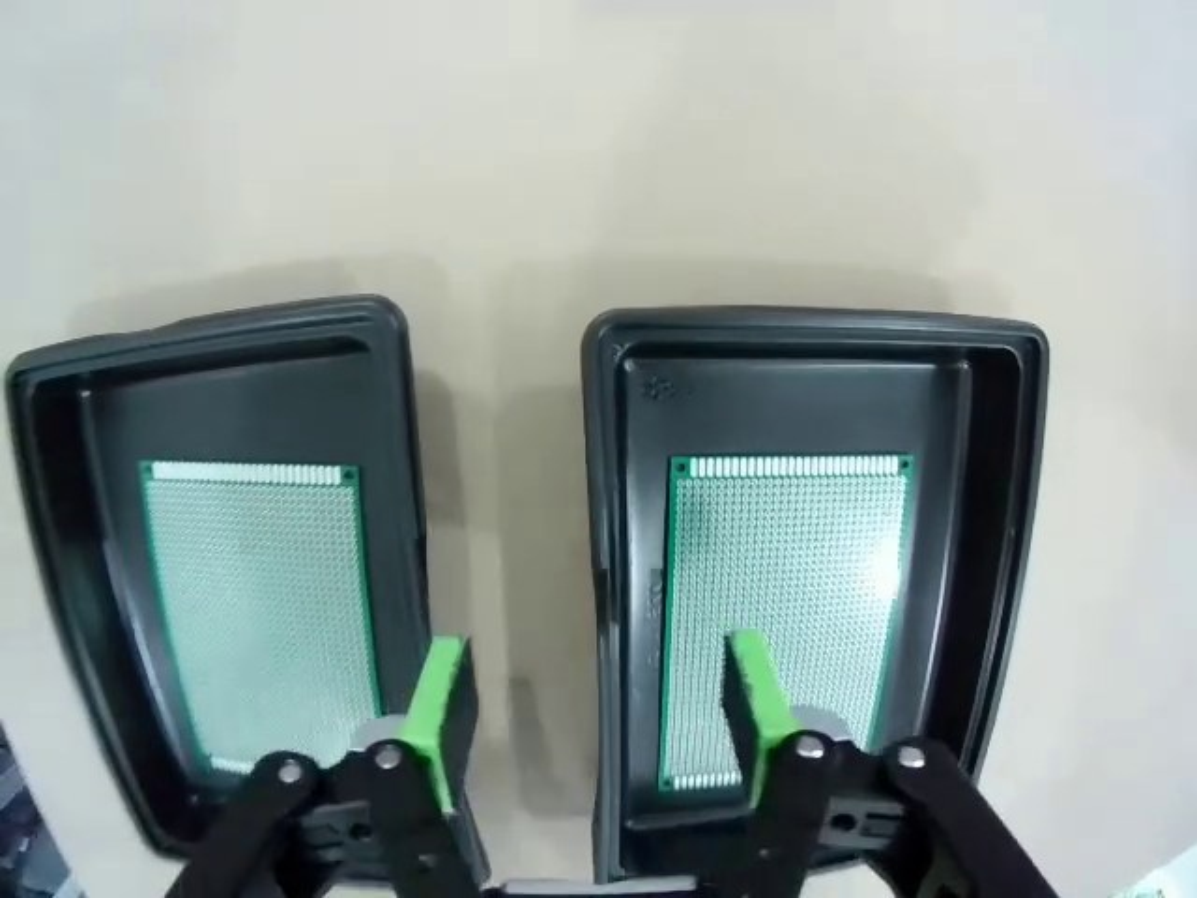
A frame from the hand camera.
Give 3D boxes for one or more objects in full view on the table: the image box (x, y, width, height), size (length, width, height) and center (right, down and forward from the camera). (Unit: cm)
- black plastic tray: [7, 296, 423, 561]; [18.4, 13.8, 3.0]; [-11.2, 5.4, 18.4] cm
- black plastic tray: [582, 307, 465, 574]; [18.9, 13.5, 3.6]; [6.5, 5.5, 19.2] cm

